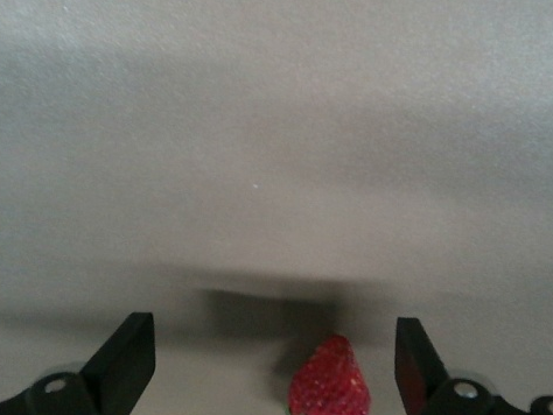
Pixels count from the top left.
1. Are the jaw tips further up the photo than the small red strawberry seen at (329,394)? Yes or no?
Yes
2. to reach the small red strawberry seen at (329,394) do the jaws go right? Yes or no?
Yes
